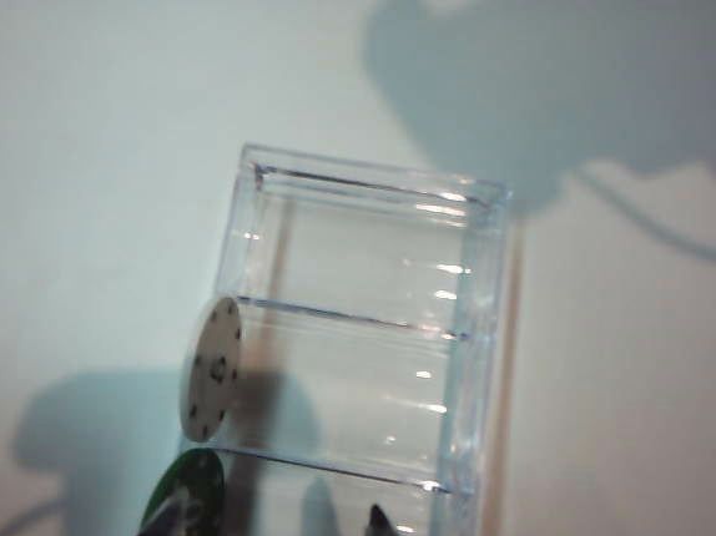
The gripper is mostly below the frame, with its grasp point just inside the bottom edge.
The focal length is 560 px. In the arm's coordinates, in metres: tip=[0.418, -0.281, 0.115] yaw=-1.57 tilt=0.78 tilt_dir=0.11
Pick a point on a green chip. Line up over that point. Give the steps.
Green chip: pixel (196, 473)
Spot straight below the gripper: (319, 498)
Offset right in the picture ≈ -0.028 m
Offset up in the picture ≈ 0.007 m
Picture right, in the arm's axes = (cos(yaw), sin(yaw)) = (cos(-1.57), sin(-1.57)) = (0.001, -1.000)
Picture up, in the arm's axes = (-sin(yaw), cos(yaw)) = (1.000, 0.001)
Move = offset right × picture right + offset up × picture up = -0.028 × (0.001, -1.000) + 0.007 × (1.000, 0.001) = (0.007, 0.028) m
New position = tip + move = (0.418, -0.281) + (0.007, 0.028) = (0.425, -0.253) m
Distance to move = √(0.007² + 0.028²) = 0.029 m
Lined up before the move (within 0.02 m)? 0.029 ≥ 0.02, so no
